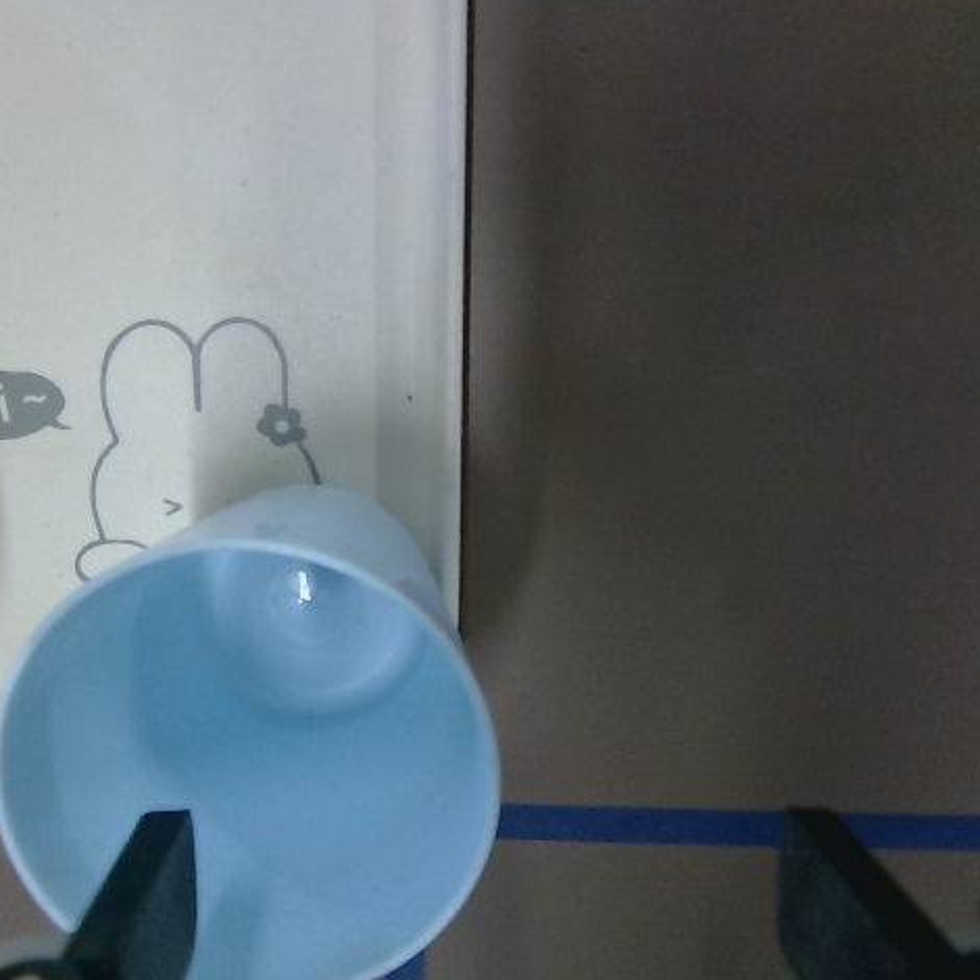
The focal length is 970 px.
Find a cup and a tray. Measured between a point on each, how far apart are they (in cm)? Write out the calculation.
Cup: at (261, 676), depth ≈ 22.6 cm
Tray: at (109, 249), depth ≈ 20.9 cm
Gap in the image plane ≈ 10.0 cm
Depth gap = 22.6 - 20.9 = 1.7 cm
Straight-line distance = √(gap in the image plane² + depth gap²) = √(10.0² + 1.7²) = 10.1 cm
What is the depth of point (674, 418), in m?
0.217
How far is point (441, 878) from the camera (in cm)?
15.4
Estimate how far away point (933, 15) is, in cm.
19.8
